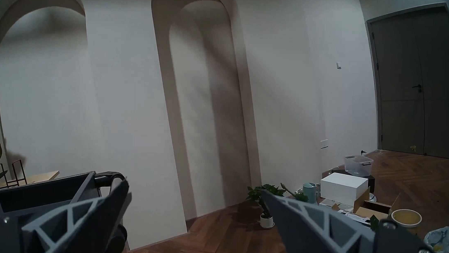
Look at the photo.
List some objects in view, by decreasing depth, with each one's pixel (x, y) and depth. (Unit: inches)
1. clear plastic container: [359, 165]; 69.4 in
2. teal canister: [309, 189]; 65.0 in
3. green potted plant: [266, 221]; 60.3 in
4. white box: [345, 189]; 51.5 in
5. cardboard box: [363, 207]; 50.0 in

